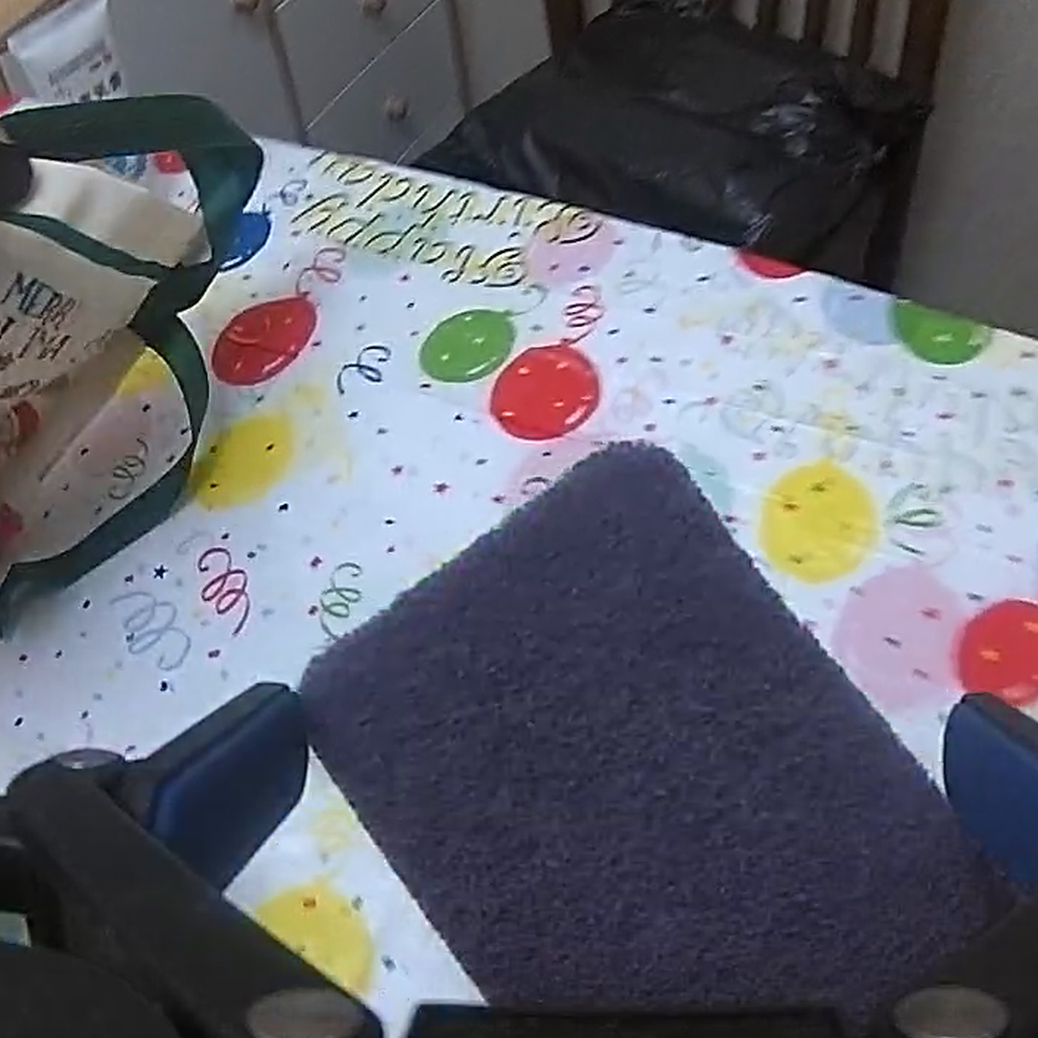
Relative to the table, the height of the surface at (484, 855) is 6.6 inches.
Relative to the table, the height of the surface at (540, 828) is 6.6 inches.
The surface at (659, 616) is 6.8 inches above the table.
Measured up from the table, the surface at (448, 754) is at 6.7 inches.
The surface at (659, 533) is 6.9 inches above the table.
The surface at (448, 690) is 6.7 inches above the table.
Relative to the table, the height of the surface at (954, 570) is 0.0 inches.
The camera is 11.7 inches above the table.
